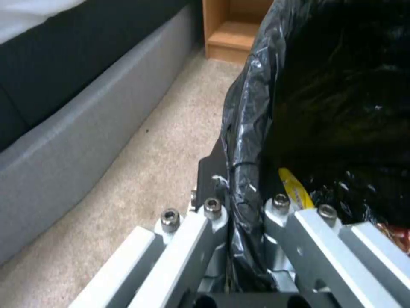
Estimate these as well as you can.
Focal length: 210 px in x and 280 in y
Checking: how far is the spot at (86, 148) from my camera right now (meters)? The depth is 0.509 meters.
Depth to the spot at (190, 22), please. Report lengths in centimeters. It's 85.1 centimeters away.
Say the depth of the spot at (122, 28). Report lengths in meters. About 0.546 meters from the camera.
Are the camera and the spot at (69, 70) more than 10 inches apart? Yes
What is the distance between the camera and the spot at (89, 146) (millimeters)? The camera is 517 millimeters from the spot at (89, 146).
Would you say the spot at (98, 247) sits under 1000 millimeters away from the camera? Yes
